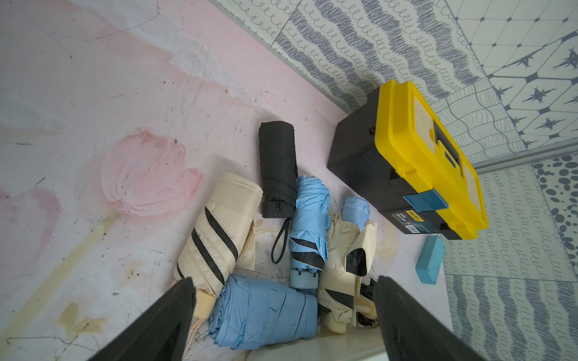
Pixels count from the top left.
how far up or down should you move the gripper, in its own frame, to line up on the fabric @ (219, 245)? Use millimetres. down by 91
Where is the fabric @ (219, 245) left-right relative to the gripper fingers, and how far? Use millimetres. left by 78
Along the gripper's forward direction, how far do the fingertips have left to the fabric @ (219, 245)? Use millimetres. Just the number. 120
